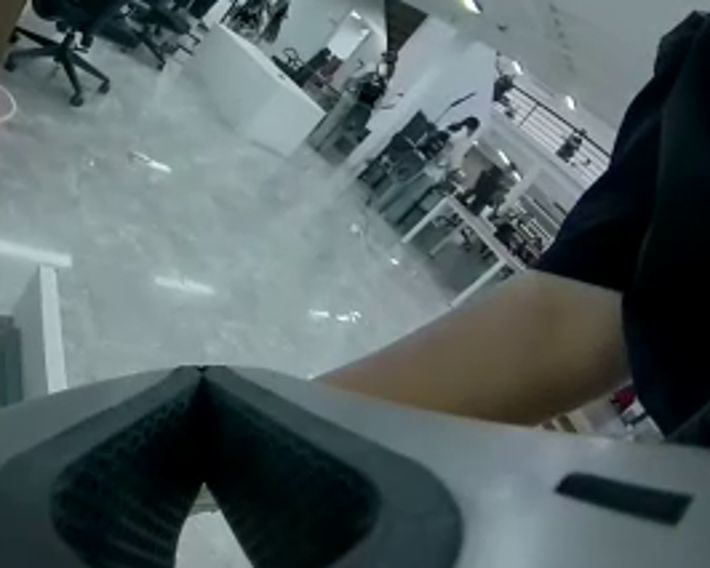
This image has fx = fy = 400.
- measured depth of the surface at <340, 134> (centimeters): 470
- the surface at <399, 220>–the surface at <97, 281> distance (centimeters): 413
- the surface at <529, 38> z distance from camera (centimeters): 442
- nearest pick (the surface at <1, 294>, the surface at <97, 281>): surface at <1, 294>
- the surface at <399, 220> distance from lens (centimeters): 496
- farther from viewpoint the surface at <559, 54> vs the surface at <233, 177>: surface at <559, 54>
